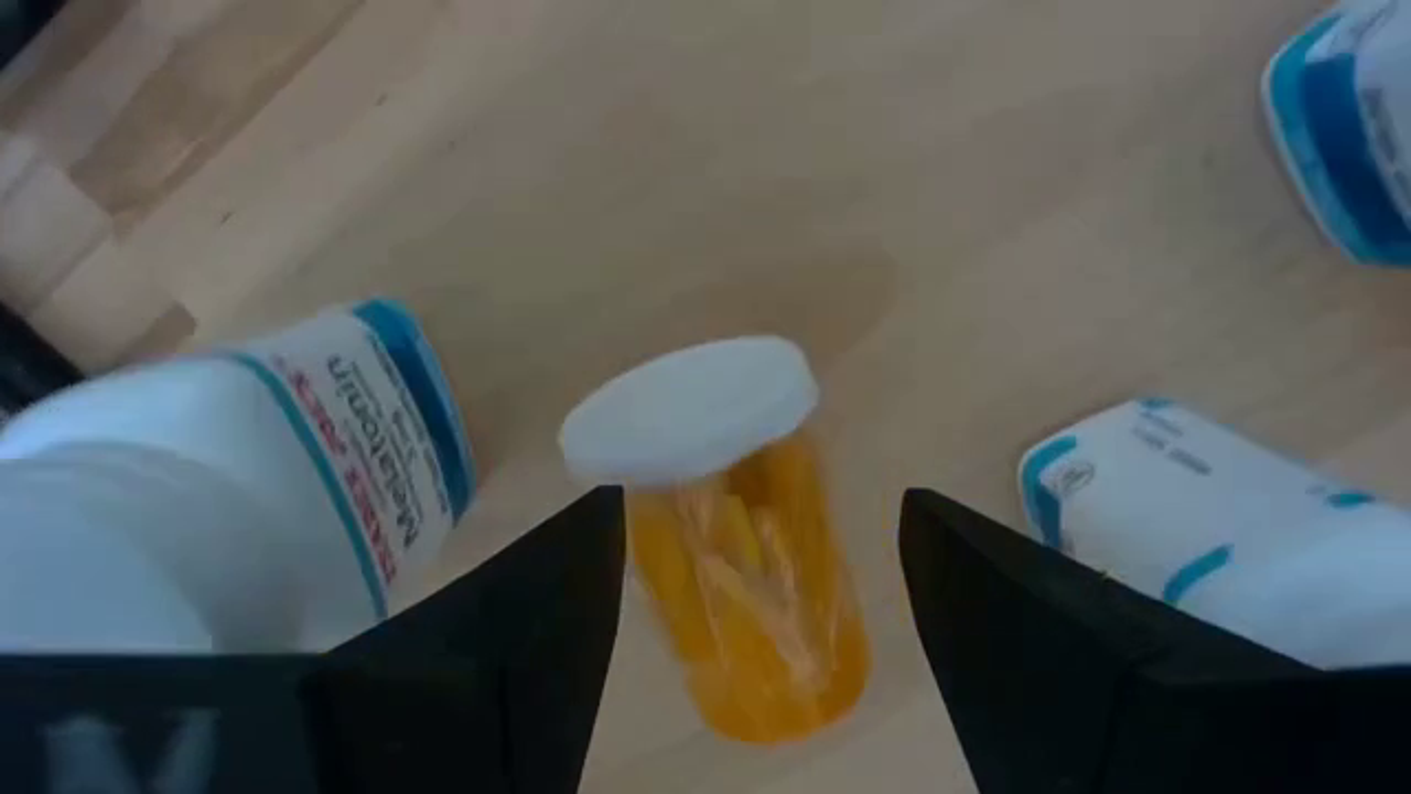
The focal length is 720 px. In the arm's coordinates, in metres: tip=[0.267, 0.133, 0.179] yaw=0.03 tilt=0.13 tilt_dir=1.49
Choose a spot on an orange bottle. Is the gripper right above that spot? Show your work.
Orange bottle: at (739, 563)
Spot straight below the gripper: (771, 508)
Gap right in the picture ~ -0.004 m
Gap up in the picture ~ -0.010 m
Picture right, in the arm's axes = (cos(yaw), sin(yaw)) = (cos(0.03), sin(0.03)) = (1.000, 0.030)
Picture up, in the arm's axes = (-sin(yaw), cos(yaw)) = (-0.030, 1.000)
Move = gap right * picture right + gap up * picture up = -0.004 * (1.000, 0.030) + (-0.010) * (-0.030, 1.000) = (-0.004, -0.010) m
Goal = tip + move = (0.267, 0.133) + (-0.004, -0.010) = (0.263, 0.123) m
Distance to move = sqrt((-0.004)**2 + (-0.010)**2) = 0.011 m
Lined up (within 0.02 m)? 0.011 < 0.02, so yes
